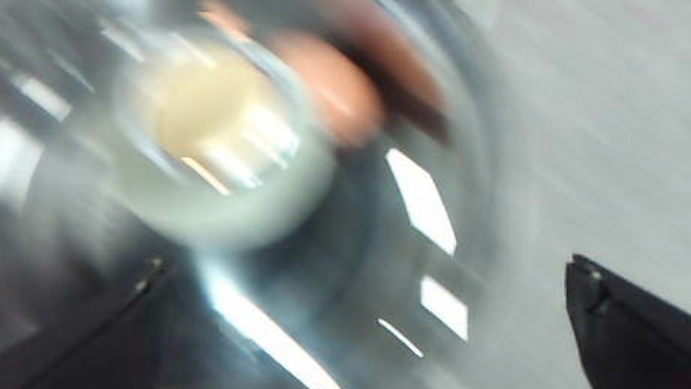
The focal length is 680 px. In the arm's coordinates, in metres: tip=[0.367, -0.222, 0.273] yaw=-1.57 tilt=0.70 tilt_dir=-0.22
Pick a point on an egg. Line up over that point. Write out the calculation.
Egg: pixel (332, 84)
Spot straight below the gripper: (287, 341)
Offset right in the image ≈ 0.012 m
Offset up in the image ≈ 0.112 m
Image right, in the arm's axes = (cos(yaw), sin(yaw)) = (cos(-1.57), sin(-1.57)) = (0.001, -1.000)
Image up, in the arm's axes = (-sin(yaw), cos(yaw)) = (1.000, 0.001)
Move = offset right · image right + offset up · image up = 0.012 · (0.001, -1.000) + 0.112 · (1.000, 0.001) = (0.112, -0.012) m
Target = tip + move = (0.367, -0.222) + (0.112, -0.012) = (0.479, -0.234) m
Distance to move = √(0.112² + (-0.012)²) = 0.113 m
Lined up to begin with (within 0.02 m)? 0.113 ≥ 0.02, so no
